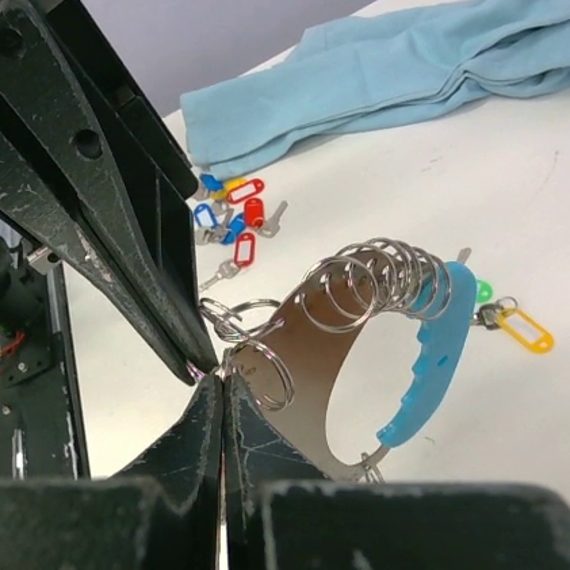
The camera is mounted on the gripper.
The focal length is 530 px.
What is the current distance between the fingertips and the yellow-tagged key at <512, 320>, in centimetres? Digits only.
38.5

